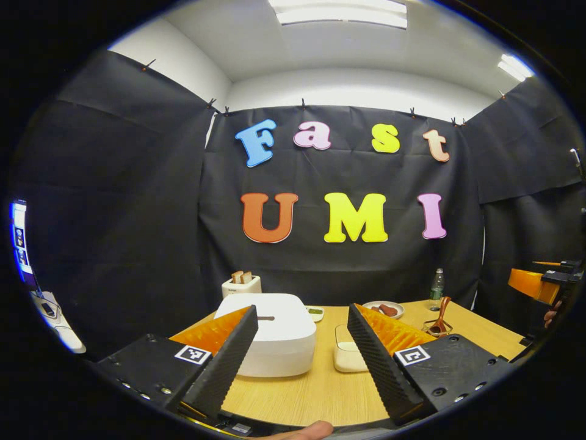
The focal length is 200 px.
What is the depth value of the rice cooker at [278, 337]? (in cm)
Roughly 31.3 centimeters.
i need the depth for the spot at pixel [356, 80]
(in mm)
Roughly 1269 millimeters.
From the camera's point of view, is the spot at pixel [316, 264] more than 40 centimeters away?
Yes.
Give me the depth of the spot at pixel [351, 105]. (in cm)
Roughly 112.9 centimeters.
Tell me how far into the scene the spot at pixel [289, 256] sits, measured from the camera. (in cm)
Roughly 103.2 centimeters.
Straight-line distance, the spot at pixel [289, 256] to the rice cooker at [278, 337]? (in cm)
Roughly 72.0 centimeters.
